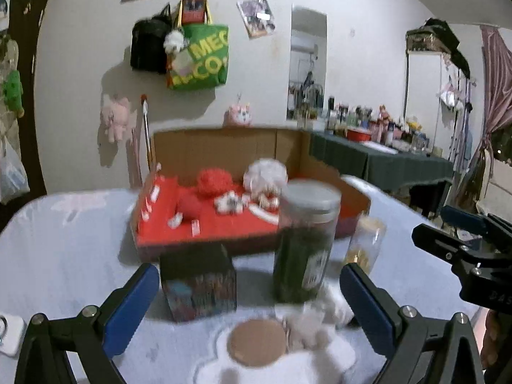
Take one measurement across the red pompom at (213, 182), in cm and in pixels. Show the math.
Physical size ≈ 7.3 cm
Endpoints: (197, 183), (232, 181)
Size in the image = √((232 − 197)² + (183 − 181)²) = 35 px
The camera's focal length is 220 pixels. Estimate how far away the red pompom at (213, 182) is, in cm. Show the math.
Depth = focal length × physical size ÷ size in the image = 220 × 7.3 ÷ 35 = 45.9 cm
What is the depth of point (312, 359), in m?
0.16
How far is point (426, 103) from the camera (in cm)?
134.2
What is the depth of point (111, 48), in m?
0.86
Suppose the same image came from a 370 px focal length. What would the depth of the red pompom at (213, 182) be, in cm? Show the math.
Depth = focal length × physical size ÷ size in the image = 370 × 7.3 ÷ 35 = 77.2 cm
